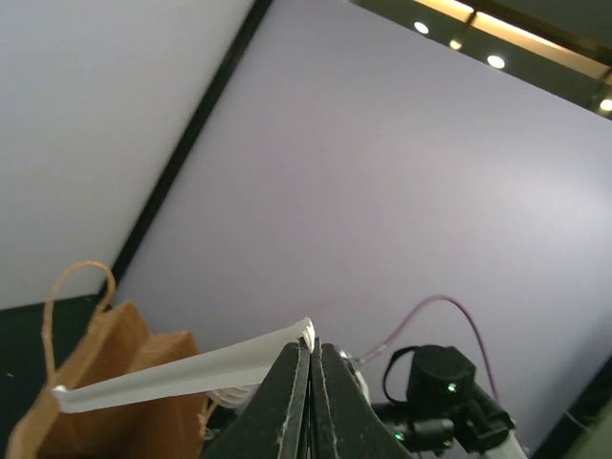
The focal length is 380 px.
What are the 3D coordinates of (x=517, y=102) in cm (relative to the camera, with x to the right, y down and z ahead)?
(43.2, -26.5, 76.1)

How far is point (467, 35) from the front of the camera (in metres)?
2.164

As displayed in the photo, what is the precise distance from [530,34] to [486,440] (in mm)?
2303

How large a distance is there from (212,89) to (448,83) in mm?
554

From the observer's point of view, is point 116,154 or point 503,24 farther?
point 503,24

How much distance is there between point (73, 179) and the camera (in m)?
0.732

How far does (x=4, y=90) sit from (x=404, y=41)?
0.748 metres

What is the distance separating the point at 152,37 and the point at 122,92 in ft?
0.385

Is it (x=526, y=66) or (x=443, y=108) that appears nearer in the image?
(x=443, y=108)

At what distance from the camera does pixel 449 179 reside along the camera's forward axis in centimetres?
79.2

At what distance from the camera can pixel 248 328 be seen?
902mm

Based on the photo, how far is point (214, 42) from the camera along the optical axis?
2.789ft

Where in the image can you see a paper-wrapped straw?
(182, 375)

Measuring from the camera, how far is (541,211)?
2.450ft

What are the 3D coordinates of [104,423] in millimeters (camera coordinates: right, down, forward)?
(-252, 238, 460)

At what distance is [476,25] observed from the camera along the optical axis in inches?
84.06

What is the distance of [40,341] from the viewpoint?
72.3cm

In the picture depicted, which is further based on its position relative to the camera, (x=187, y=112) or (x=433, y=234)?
(x=187, y=112)
